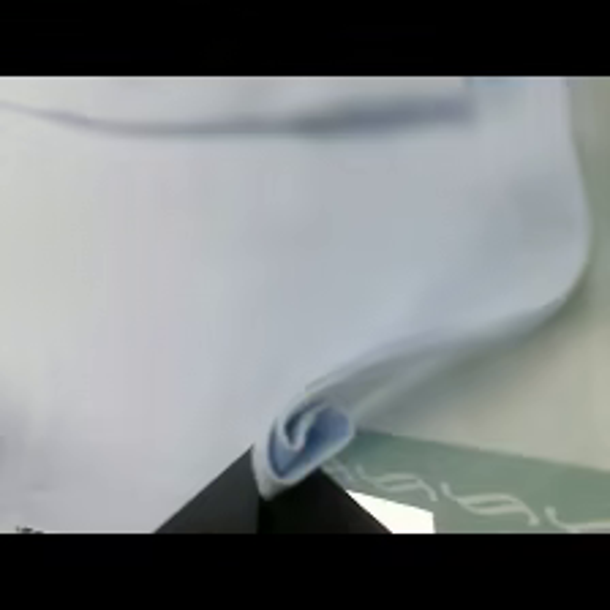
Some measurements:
[request] Distance of the point at (333, 502) from the lens, in millimetres? Tell me briefly.
[reply] About 146 mm from the camera.
[request] what depth is the point at (287, 480) at
I need it in millimetres. Answer in a sentence.
[reply] The point at (287, 480) sits about 162 mm away.
[request] How far is the point at (336, 491) from where the picture was taken, in millimetres? Answer in a sentence.
[reply] The depth is 154 mm.
[request] Could you work out the distance between the point at (336, 491) and the point at (287, 480), in millimetres? Answer in a sentence.
[reply] The distance is about 14 mm.
[request] Tell me how far into the scene the point at (608, 279) sits, measured from the camera. I need it in millimetres. Tell me briefly.
[reply] 158 mm from the camera.
[request] Determine the distance from the point at (219, 507) to the point at (605, 221). I need it in millimetres. Tell me briefly.
[reply] Close to 114 mm.
[request] Camera distance of the point at (219, 507), in millimetres? Tell me briefly.
[reply] Approximately 142 mm.
[request] Range to the point at (189, 510), in millimetres? Tell me briefly.
[reply] Depth: 140 mm.
